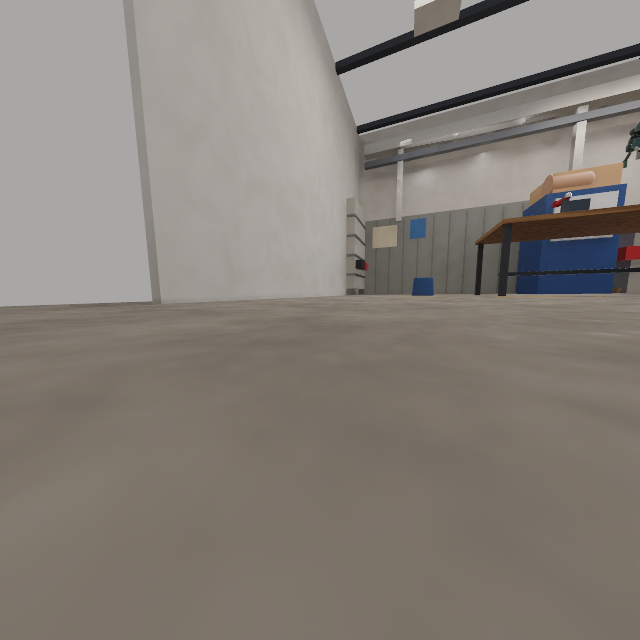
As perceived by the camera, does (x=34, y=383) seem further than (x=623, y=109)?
No

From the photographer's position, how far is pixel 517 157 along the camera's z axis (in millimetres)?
4600

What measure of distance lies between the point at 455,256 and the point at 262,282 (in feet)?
15.991

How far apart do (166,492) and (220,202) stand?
2020mm

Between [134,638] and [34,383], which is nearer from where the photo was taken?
[134,638]

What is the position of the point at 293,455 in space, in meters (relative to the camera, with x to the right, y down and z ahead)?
(-0.009, 0.046, 0.077)

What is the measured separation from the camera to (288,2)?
2471mm

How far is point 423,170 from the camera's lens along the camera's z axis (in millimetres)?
5246

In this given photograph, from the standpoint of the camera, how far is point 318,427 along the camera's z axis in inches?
3.65

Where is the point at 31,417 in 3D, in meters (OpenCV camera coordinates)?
(-0.132, 0.045, 0.103)

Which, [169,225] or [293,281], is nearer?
[169,225]

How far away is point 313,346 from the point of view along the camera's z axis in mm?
234

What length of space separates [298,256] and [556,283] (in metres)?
4.243

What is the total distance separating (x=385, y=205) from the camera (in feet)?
18.499

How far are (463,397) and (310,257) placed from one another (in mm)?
3255

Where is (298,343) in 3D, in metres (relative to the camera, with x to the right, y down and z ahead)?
(-0.024, 0.026, 0.249)

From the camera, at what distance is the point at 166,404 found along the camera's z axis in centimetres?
11.4

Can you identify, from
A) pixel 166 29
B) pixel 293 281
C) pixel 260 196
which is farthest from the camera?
pixel 293 281

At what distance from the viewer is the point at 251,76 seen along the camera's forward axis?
1.970 metres

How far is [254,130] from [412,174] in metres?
4.665

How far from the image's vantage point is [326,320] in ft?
1.496

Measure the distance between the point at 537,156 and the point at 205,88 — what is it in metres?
6.137

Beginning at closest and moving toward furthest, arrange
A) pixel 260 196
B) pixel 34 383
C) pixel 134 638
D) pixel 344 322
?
pixel 134 638 < pixel 34 383 < pixel 344 322 < pixel 260 196
